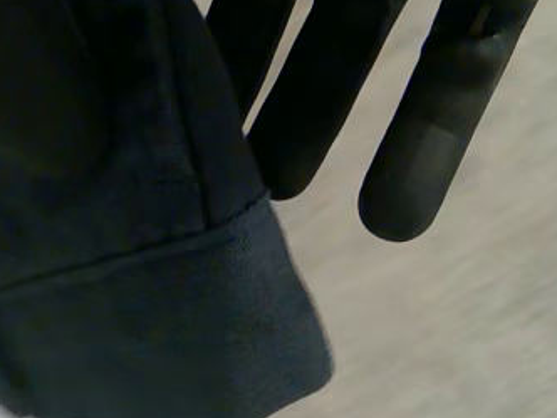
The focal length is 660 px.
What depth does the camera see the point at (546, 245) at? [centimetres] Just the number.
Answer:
58.6
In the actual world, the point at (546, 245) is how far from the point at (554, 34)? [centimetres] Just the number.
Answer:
17.8
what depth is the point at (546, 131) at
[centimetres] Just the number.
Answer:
58.9
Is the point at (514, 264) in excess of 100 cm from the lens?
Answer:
no
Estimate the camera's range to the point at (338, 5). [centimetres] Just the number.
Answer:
13.5
